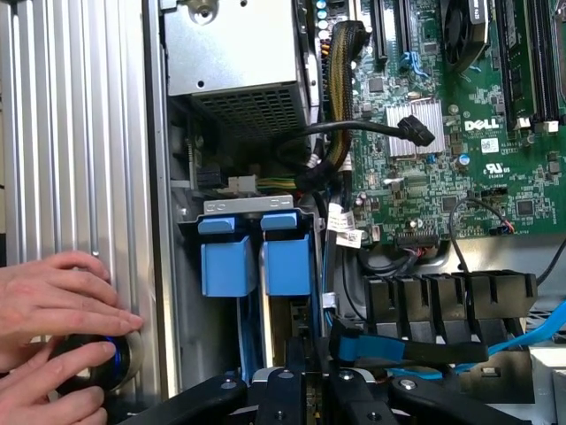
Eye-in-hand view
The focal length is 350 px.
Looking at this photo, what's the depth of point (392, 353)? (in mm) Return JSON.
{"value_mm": 131}
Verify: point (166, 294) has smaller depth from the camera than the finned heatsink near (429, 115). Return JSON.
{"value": true}
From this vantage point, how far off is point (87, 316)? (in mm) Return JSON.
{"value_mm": 284}
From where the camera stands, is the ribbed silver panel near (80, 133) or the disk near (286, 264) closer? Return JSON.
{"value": "disk"}
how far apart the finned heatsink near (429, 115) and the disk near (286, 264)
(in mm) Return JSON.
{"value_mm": 201}
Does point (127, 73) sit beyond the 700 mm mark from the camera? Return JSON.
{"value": false}
